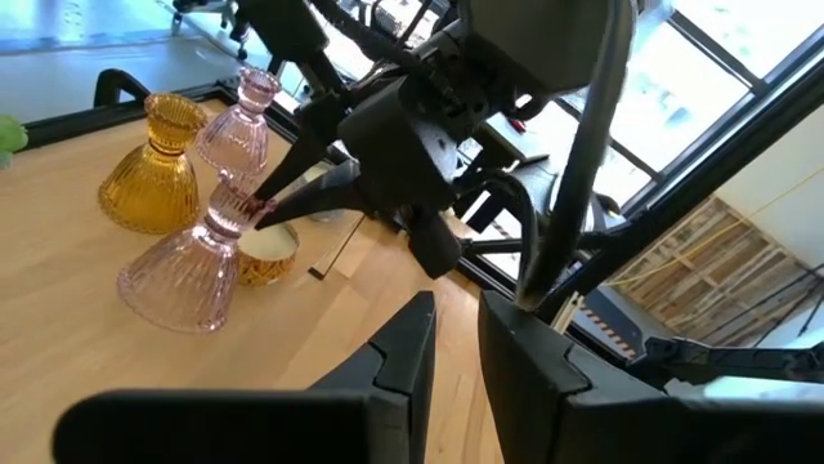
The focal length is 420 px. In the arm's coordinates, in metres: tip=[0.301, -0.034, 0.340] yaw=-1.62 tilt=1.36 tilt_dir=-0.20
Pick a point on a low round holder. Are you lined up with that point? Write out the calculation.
Low round holder: at (271, 245)
Spot straight below the gripper: below the image
Error right in the image ~ -0.038 m
Error up in the image ~ 0.185 m
Image right, in the arm's axes = (cos(yaw), sin(yaw)) = (cos(-1.62), sin(-1.62)) = (-0.049, -0.999)
Image up, in the arm's axes = (-sin(yaw), cos(yaw)) = (0.999, -0.049)
Move = error right * image right + error up * image up = -0.038 * (-0.049, -0.999) + 0.185 * (0.999, -0.049) = (0.187, 0.029) m
New position = tip + move = (0.301, -0.034) + (0.187, 0.029) = (0.488, -0.005) m
Length of the move = sqrt(0.187**2 + 0.029**2) = 0.189 m
Lined up (within 0.02 m)? 0.189 >= 0.02, so no
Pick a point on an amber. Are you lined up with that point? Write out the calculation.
Amber: at (147, 193)
Spot straight below the gripper: below the image
Error right in the image ~ -0.132 m
Error up in the image ~ 0.187 m
Image right, in the arm's axes = (cos(yaw), sin(yaw)) = (cos(-1.62), sin(-1.62)) = (-0.049, -0.999)
Image up, in the arm's axes = (-sin(yaw), cos(yaw)) = (0.999, -0.049)
Move = error right * image right + error up * image up = -0.132 * (-0.049, -0.999) + 0.187 * (0.999, -0.049) = (0.193, 0.123) m
New position = tip + move = (0.301, -0.034) + (0.193, 0.123) = (0.494, 0.089) m
Length of the move = sqrt(0.193**2 + 0.123**2) = 0.229 m
Lined up (within 0.02 m)? 0.229 >= 0.02, so no
